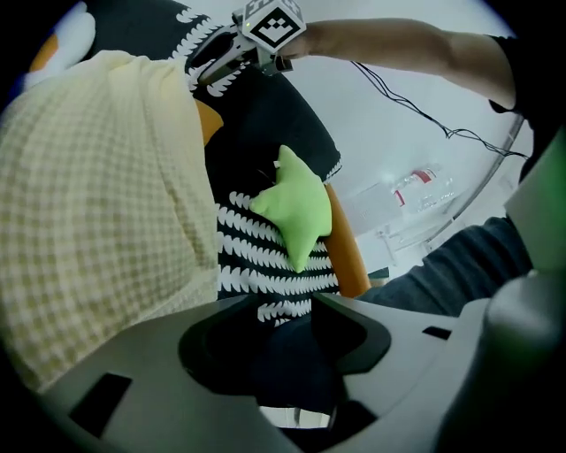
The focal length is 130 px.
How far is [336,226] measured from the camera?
1.696 ft

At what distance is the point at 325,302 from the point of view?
0.075 m

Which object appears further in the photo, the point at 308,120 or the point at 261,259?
the point at 308,120

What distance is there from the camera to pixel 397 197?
2.378ft

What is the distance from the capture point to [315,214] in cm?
34.9

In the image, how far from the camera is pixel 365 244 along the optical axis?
0.990 m

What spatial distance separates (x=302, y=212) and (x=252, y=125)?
280 millimetres

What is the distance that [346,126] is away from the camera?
0.447 metres

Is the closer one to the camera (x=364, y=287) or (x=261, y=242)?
(x=261, y=242)

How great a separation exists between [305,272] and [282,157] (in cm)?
34.7

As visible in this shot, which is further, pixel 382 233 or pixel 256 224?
pixel 382 233

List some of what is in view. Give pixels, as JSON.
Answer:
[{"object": "cream shorts", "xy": [97, 203]}]

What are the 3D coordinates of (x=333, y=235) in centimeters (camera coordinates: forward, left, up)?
(51.1, -20.4, -3.7)

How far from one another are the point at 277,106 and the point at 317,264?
49.9 cm

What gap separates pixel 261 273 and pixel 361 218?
2.645ft

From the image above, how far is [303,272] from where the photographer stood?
1.217 feet

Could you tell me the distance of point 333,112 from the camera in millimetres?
397

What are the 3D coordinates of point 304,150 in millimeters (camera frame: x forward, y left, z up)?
(431, -78, 267)
